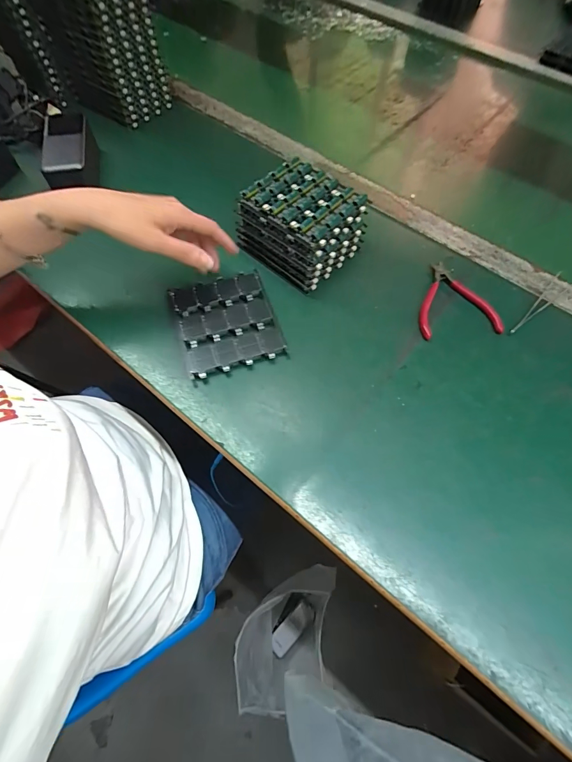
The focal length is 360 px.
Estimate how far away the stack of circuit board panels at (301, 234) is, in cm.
43.6
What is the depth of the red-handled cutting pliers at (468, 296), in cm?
42.7
